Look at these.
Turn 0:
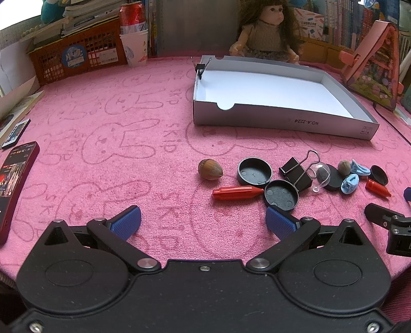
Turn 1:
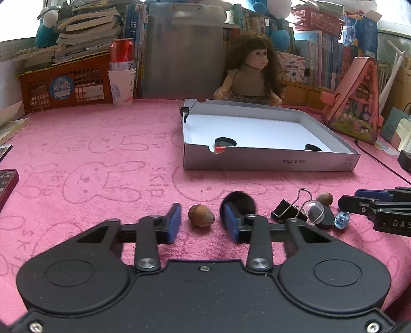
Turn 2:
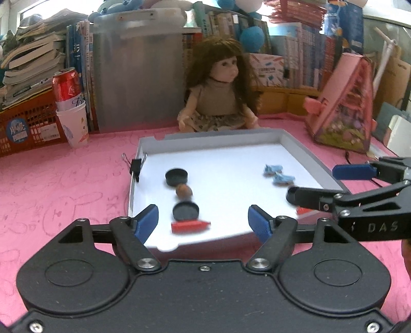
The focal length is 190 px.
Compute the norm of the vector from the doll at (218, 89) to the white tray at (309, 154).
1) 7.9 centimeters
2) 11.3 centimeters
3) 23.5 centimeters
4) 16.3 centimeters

3)

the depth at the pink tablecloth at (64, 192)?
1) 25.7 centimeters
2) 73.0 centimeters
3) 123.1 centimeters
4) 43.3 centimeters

1)

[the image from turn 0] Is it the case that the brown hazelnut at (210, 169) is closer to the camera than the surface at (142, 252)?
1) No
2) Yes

1)

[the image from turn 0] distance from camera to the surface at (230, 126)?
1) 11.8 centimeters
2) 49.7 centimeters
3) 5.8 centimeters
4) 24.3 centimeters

4)

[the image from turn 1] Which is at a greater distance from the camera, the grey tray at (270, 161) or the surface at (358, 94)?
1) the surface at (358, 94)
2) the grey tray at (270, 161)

1)

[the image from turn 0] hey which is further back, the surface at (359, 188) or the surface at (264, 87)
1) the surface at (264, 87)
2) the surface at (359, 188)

1)

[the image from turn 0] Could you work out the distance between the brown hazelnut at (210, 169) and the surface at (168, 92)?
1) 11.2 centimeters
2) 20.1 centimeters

2)

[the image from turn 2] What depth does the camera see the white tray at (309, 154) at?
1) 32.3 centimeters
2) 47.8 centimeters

1)

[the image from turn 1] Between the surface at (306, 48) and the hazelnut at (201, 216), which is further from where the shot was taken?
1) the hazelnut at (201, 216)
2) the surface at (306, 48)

2)

